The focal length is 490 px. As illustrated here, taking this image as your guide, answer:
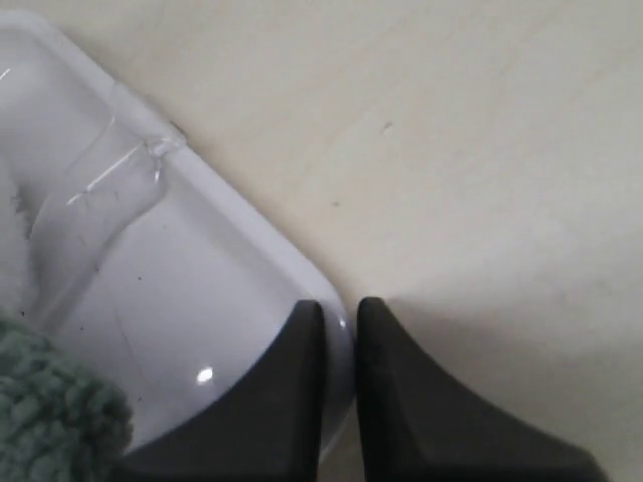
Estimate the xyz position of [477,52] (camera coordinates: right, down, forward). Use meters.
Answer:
(0.042, -0.045, 0.134)

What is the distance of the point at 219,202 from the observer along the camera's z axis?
0.454 feet

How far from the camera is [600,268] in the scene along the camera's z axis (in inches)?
4.51

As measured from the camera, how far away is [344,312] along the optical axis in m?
0.122

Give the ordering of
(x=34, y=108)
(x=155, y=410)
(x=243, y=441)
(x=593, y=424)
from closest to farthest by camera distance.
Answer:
(x=243, y=441), (x=593, y=424), (x=155, y=410), (x=34, y=108)

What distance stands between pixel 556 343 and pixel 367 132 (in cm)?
7.2

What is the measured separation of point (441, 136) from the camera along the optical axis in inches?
5.25

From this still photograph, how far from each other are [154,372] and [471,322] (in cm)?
8.5

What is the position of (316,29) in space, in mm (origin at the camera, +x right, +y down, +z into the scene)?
(-1, -59, 153)

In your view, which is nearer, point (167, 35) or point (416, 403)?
point (416, 403)

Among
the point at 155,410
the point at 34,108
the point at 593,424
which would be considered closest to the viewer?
the point at 593,424

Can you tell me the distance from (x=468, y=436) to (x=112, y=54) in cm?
17.3

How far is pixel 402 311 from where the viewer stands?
0.419ft

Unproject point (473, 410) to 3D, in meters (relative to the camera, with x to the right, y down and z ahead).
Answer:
(0.021, 0.026, 0.069)

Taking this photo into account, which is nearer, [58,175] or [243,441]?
[243,441]

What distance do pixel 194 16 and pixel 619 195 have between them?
0.141 meters

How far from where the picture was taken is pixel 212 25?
16.8 centimetres

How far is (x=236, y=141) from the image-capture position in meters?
0.155

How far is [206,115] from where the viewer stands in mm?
161

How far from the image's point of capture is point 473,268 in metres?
0.124

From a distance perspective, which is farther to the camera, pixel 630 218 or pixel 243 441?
pixel 630 218

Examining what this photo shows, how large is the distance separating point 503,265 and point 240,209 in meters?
0.070

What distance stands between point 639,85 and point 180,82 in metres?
0.133
